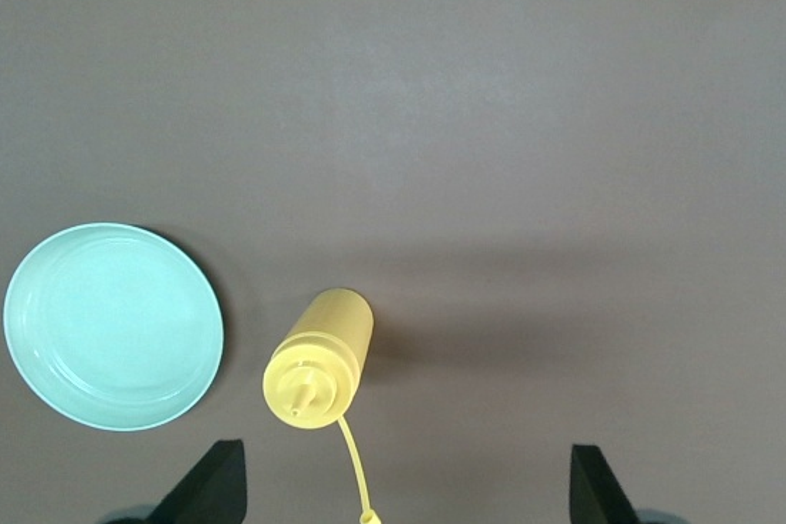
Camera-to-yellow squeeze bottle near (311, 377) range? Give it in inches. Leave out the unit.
14.5

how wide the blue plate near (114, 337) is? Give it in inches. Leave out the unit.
7.8

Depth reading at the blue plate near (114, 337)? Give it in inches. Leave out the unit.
20.7

